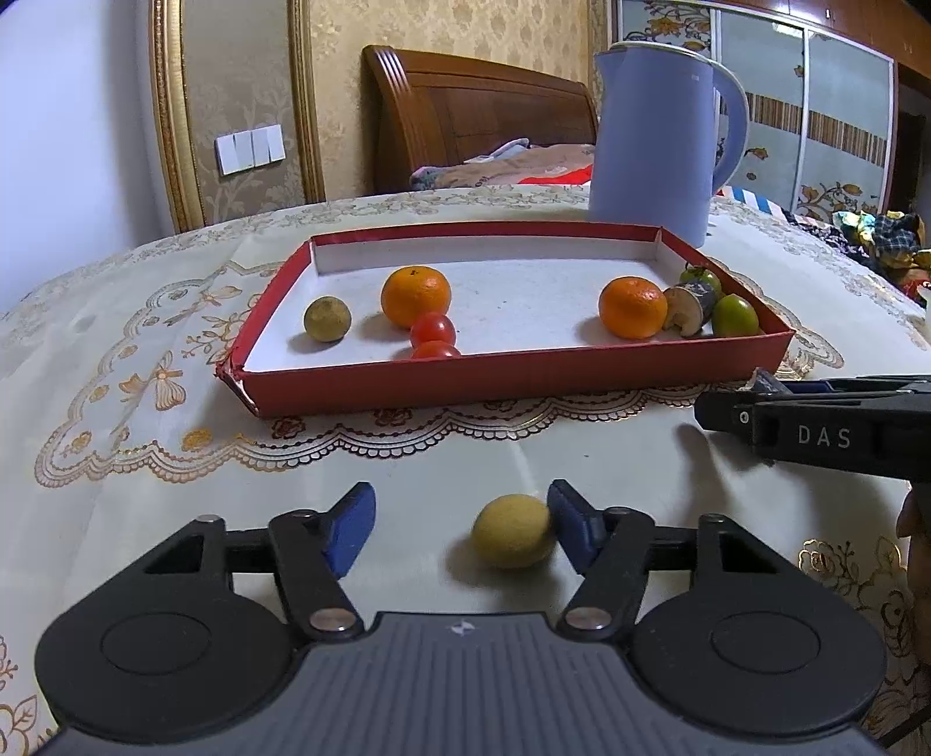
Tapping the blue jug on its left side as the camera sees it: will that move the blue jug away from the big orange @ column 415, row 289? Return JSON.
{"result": "yes"}
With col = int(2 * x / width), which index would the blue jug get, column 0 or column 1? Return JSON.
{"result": "column 1"}
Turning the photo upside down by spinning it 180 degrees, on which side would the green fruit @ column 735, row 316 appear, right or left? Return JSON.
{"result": "left"}
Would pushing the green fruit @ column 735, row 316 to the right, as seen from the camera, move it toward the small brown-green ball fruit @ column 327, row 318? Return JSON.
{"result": "no"}
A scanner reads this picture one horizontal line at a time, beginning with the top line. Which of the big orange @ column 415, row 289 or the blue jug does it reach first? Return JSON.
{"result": "the blue jug"}
